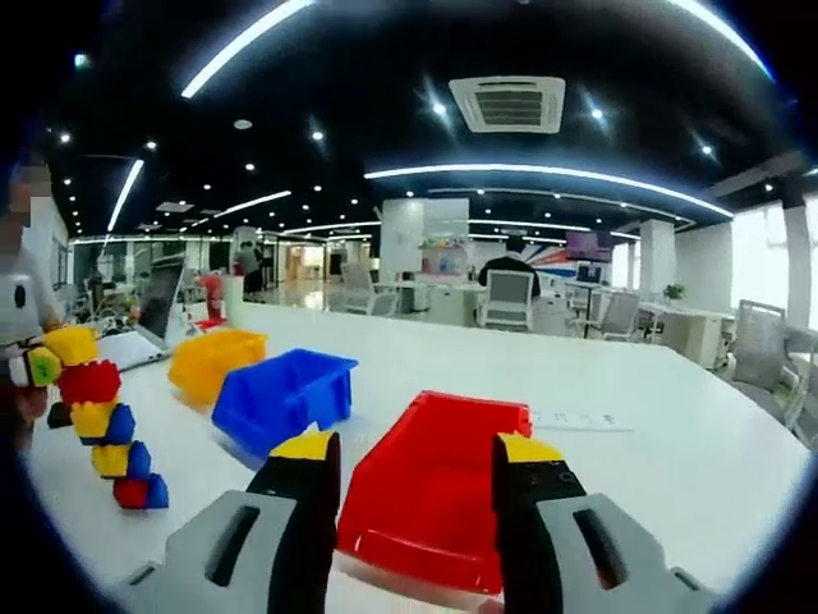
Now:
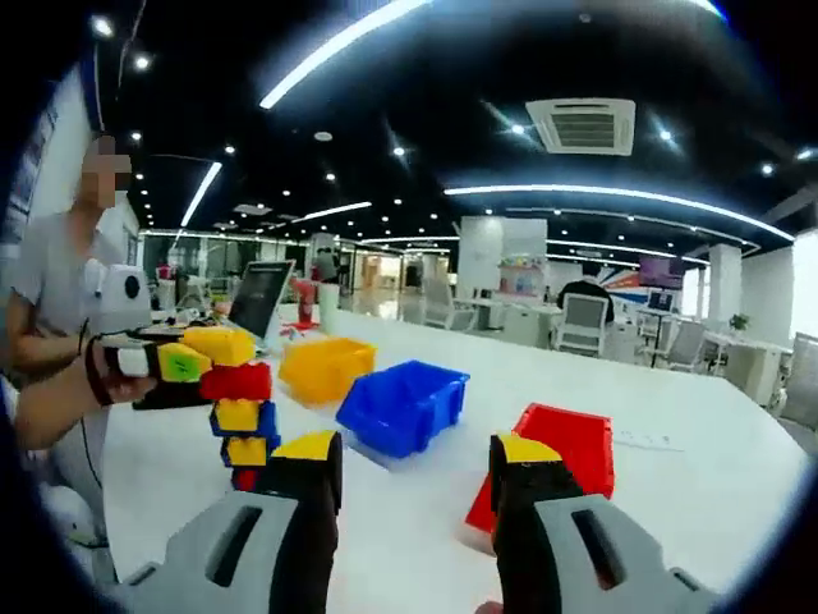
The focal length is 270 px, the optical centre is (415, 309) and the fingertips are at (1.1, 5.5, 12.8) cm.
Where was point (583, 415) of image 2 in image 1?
[491, 402]
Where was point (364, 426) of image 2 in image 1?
[237, 424]
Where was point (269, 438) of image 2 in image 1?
[128, 444]
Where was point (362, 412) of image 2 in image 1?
[236, 409]
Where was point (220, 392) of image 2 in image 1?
[71, 395]
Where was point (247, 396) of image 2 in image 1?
[95, 398]
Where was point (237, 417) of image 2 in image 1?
[86, 422]
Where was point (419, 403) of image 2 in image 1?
[290, 396]
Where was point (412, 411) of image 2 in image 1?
[283, 405]
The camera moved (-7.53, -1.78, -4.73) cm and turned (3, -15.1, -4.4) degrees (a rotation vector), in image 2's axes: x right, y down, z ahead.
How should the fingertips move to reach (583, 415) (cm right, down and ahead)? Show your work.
In image 1: (491, 402)
Lens distortion: too large to triangulate
Depth ≈ 26.6 cm
Right of the camera ≈ 20.7 cm
Down from the camera ≈ 13.0 cm
From the fingertips = (right, down, depth) - fingertips = (20.7, 13.0, 26.6) - (1.1, 5.5, 12.8) = (19.6, 7.5, 13.8) cm
Would closing now pinch that exact spot? no
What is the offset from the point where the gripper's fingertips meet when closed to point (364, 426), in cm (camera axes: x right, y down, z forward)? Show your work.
In image 1: (237, 424)
Lens distortion: too large to triangulate
Depth ≈ 31.3 cm
Right of the camera ≈ -6.3 cm
Down from the camera ≈ 14.8 cm
From the fingertips = (right, down, depth) - fingertips = (-6.3, 14.8, 31.3) - (1.1, 5.5, 12.8) = (-7.4, 9.3, 18.5) cm
Would closing now pinch that exact spot? no
